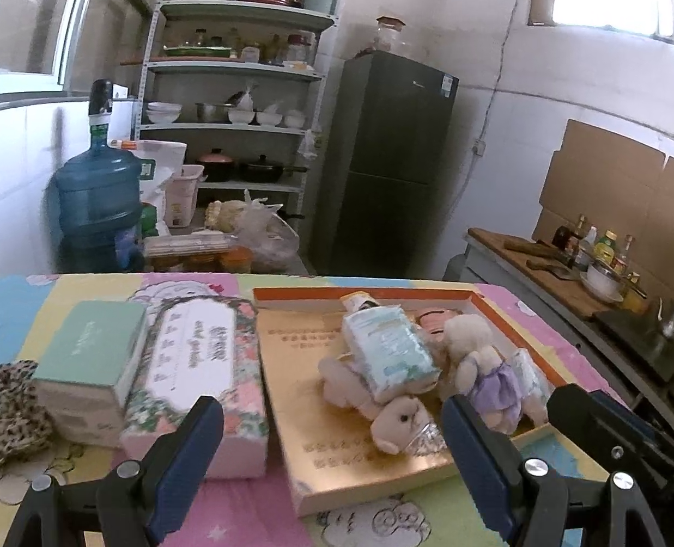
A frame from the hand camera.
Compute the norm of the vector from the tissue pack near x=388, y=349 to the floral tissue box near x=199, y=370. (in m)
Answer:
0.133 m
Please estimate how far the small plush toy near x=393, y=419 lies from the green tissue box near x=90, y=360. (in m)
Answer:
0.207 m
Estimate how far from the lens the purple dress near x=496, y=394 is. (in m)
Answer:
0.234 m
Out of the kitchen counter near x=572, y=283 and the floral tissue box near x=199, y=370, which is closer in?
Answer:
the floral tissue box
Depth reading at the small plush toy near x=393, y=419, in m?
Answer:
0.216 m
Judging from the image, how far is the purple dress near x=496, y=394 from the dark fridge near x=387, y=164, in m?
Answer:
1.763 m
